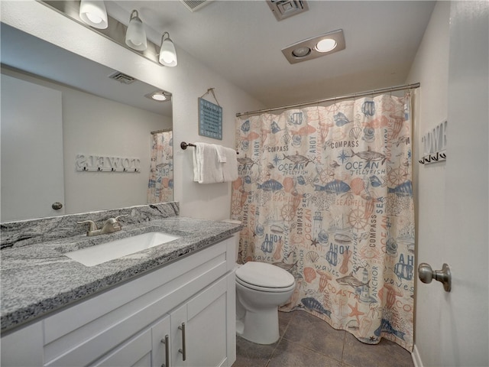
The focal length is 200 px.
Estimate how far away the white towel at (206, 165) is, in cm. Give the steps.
Edge pixels: (207, 143), (207, 183)
Physical size ≈ 33.3 cm
Size in the image = 183 - 143 = 40 px
Distance from the camera = focal length × physical size / size in the image = 200 × 33.3 / 40 = 166.5 cm
